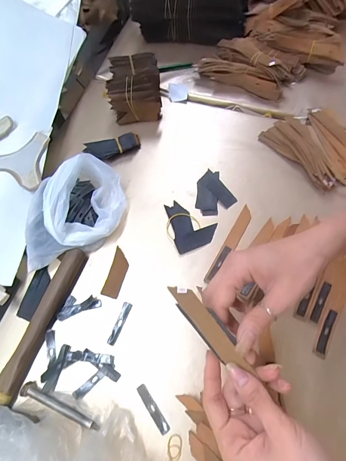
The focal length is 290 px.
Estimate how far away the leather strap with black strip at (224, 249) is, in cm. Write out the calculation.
Opposite edges: (248, 208), (207, 283)
Real size ≈ 11.7 cm
Size in the image = √((248 - 207)² + (283 - 208)²) = 85 px
Depth = focal length · real size / size in the image = 290 · 11.7 / 85 = 39.9 cm
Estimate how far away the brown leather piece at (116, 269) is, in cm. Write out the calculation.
Opposite edges: (120, 248), (103, 295)
Real size ≈ 6.6 cm
Size in the image = √((120 - 103)² + (295 - 248)²) = 50 px
Depth = focal length · real size / size in the image = 290 · 6.6 / 50 = 38.3 cm
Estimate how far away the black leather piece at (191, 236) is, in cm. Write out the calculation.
Opposite edges: (174, 200), (194, 250)
Real size ≈ 7.6 cm
Size in the image = √((194 - 174)² + (250 - 200)²) = 54 px
Depth = focal length · real size / size in the image = 290 · 7.6 / 54 = 40.8 cm
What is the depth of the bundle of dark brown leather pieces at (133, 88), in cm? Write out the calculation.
Opposite edges: (133, 54), (133, 123)
Real size ≈ 11.6 cm
Size in the image = 123 - 54 = 69 px
Depth = focal length · real size / size in the image = 290 · 11.6 / 69 = 48.8 cm
